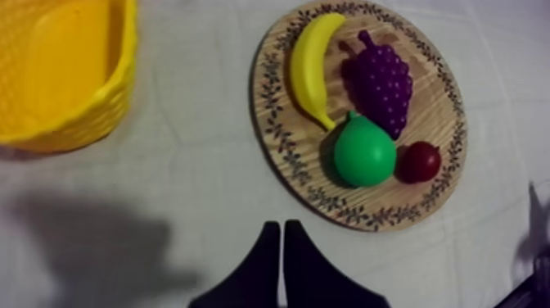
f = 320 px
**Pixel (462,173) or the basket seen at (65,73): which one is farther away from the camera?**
pixel (462,173)

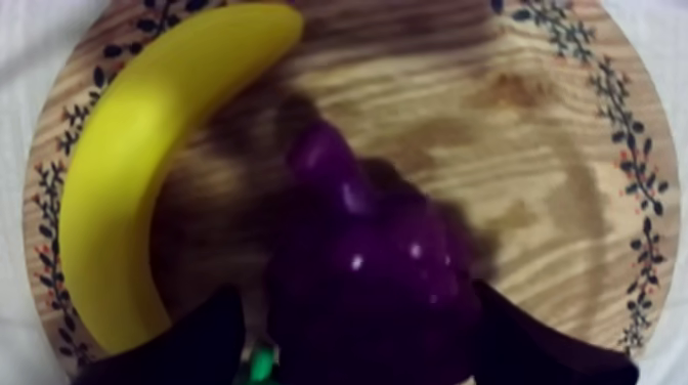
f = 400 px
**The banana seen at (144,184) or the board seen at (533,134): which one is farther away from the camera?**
board

